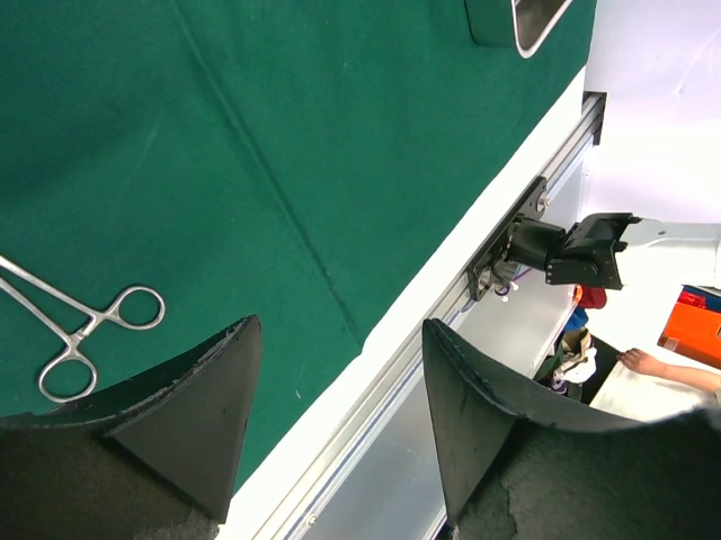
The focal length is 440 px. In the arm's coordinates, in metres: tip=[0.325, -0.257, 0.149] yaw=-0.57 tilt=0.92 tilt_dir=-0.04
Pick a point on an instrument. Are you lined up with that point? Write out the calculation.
Instrument: pixel (96, 317)
Spot straight below the gripper: (162, 230)
Offset right in the picture ≈ -0.041 m
Offset up in the picture ≈ -0.034 m
Picture right, in the arm's axes = (cos(yaw), sin(yaw)) = (cos(-0.57), sin(-0.57)) = (0.842, -0.540)
Picture up, in the arm's axes = (-sin(yaw), cos(yaw)) = (0.540, 0.842)
Move = offset right × picture right + offset up × picture up = -0.041 × (0.842, -0.540) + (-0.034) × (0.540, 0.842) = (-0.053, -0.006) m
New position = tip + move = (0.325, -0.257) + (-0.053, -0.006) = (0.272, -0.263) m
Length of the move = √((-0.053)² + (-0.006)²) = 0.053 m
Lined up (within 0.02 m)? 0.053 ≥ 0.02, so no
